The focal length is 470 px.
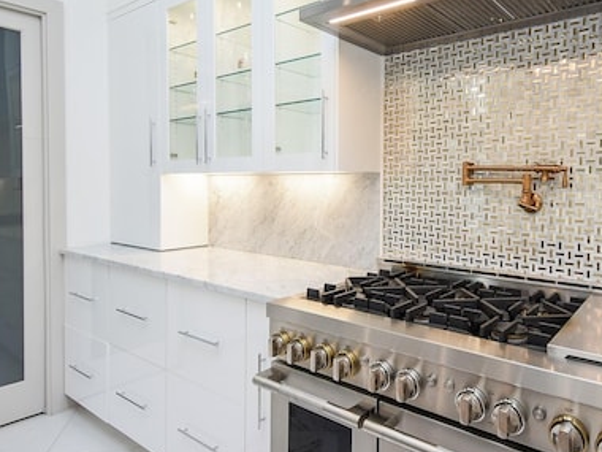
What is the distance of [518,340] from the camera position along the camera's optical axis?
1.10 m

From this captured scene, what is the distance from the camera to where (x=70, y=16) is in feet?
9.48

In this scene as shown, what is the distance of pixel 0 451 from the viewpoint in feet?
8.51

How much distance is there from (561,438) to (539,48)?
1.23 m

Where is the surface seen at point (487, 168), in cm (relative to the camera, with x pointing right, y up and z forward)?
(68, 21, 162)

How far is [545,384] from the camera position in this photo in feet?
3.05

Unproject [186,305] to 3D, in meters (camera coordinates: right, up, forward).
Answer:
(-0.46, -0.32, 2.00)

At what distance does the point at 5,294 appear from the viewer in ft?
9.31

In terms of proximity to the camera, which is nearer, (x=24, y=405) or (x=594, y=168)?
(x=594, y=168)

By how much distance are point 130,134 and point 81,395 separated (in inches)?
58.9

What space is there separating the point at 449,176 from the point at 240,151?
95 centimetres

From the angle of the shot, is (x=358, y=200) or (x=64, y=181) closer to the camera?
(x=358, y=200)

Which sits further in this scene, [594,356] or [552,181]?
[552,181]

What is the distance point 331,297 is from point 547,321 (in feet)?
2.11

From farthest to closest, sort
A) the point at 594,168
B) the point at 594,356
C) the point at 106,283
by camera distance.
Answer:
1. the point at 106,283
2. the point at 594,168
3. the point at 594,356

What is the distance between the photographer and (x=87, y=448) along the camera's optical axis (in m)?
2.59

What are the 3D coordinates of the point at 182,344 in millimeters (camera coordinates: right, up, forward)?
(-474, -486, 2032)

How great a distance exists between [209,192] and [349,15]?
1653 mm

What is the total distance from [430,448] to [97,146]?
8.79 feet

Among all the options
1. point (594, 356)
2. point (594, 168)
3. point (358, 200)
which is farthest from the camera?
point (358, 200)

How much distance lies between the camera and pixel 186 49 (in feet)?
7.95

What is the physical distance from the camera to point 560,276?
150 cm

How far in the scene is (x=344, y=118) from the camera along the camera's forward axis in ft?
5.87
